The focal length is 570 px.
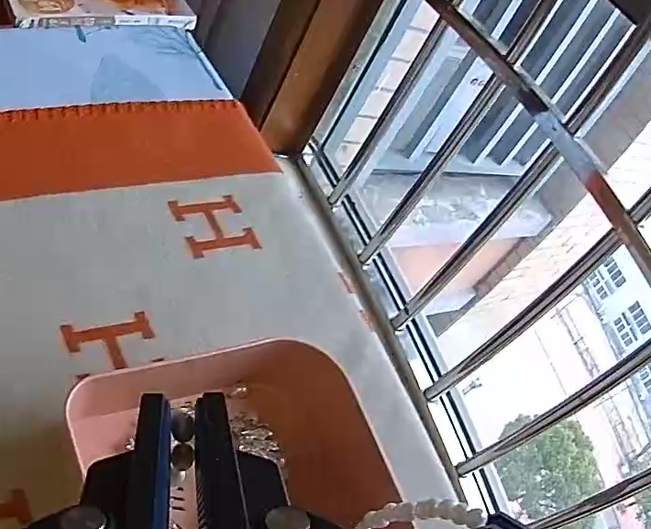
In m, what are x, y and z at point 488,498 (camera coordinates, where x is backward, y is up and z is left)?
(-0.713, -0.312, -0.241)

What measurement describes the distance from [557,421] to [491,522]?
1.653 feet

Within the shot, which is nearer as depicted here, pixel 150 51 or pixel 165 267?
pixel 165 267

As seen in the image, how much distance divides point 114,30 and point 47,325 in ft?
0.957

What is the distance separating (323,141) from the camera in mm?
954

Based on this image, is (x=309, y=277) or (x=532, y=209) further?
(x=532, y=209)

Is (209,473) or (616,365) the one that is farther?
(616,365)

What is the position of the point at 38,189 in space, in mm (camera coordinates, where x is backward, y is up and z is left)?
(-295, 45, 165)

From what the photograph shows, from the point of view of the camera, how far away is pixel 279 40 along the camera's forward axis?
32.87 inches

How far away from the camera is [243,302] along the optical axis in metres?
0.315

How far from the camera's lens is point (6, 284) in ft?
0.828

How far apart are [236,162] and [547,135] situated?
386mm

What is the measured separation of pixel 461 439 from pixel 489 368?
0.115 m

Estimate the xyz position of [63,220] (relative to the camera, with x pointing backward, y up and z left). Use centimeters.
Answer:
(-29.1, 2.5, 14.6)

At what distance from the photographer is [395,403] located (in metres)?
0.322

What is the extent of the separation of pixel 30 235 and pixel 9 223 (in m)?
0.015

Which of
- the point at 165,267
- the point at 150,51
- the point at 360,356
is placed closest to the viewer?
the point at 165,267

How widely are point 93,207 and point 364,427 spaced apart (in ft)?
0.639

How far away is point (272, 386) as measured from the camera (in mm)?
283

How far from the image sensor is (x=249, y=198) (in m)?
0.367

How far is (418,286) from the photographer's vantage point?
2.874ft

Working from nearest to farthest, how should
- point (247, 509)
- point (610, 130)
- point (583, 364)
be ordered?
1. point (247, 509)
2. point (610, 130)
3. point (583, 364)

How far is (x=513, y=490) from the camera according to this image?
67.6 centimetres
